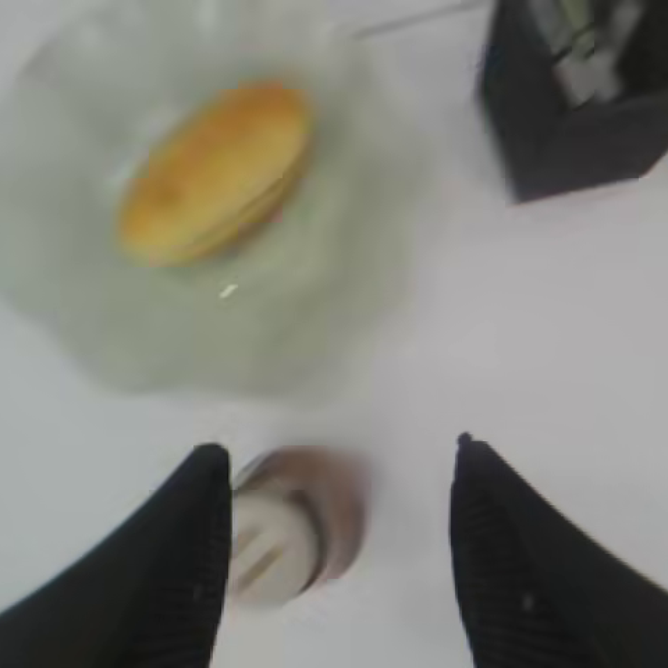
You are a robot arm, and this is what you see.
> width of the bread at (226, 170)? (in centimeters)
Just about 5.4 cm.
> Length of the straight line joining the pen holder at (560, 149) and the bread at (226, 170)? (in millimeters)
I'd say 146 mm.
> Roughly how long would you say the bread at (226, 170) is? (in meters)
0.104 m end to end.
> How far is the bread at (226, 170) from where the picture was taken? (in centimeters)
Looks like 29.5 cm.
